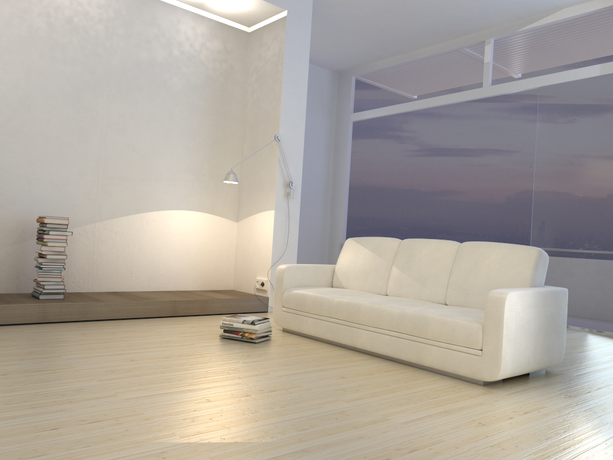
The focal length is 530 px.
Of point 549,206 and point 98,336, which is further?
point 549,206

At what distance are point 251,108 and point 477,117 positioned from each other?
23.0ft

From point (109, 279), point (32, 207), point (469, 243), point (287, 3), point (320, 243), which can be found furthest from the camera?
point (320, 243)

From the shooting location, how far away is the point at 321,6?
20.7 feet

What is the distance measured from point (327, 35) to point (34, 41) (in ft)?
12.4

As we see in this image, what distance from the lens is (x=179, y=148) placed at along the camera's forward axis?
5685mm

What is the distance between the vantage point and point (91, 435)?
2004 mm

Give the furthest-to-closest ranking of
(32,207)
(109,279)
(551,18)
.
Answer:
1. (551,18)
2. (109,279)
3. (32,207)

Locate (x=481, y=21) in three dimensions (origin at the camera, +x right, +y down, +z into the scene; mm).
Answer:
(2137, -2539, 6480)

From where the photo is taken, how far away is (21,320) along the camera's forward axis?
4087 millimetres

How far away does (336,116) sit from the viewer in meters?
8.79

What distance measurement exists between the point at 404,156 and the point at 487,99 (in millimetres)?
2303

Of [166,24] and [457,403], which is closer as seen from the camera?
[457,403]

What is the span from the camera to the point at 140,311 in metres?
4.71

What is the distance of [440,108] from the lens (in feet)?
38.2

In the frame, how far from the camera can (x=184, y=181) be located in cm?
573

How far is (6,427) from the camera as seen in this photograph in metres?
2.03

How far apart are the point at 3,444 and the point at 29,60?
389cm

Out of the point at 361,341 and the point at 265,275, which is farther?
the point at 265,275

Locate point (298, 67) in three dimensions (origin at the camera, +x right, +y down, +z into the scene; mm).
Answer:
(-88, -1778, 5807)

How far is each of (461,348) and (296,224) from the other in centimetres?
295

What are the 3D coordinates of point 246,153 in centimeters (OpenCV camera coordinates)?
(-69, -88, 611)

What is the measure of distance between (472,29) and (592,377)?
15.6ft
